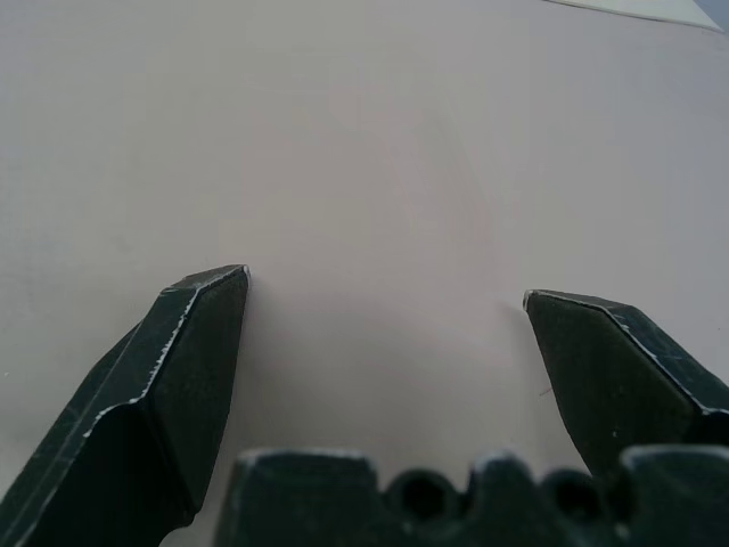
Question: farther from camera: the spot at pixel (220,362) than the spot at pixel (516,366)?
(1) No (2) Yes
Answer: (1) No

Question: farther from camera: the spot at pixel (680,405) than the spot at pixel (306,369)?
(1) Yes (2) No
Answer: (2) No

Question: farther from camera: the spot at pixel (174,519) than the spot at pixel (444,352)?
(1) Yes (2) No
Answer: (2) No

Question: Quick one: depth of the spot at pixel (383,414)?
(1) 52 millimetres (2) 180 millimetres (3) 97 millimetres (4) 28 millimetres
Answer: (3) 97 millimetres

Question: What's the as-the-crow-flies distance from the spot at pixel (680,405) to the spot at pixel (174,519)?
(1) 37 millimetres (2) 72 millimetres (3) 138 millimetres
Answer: (2) 72 millimetres

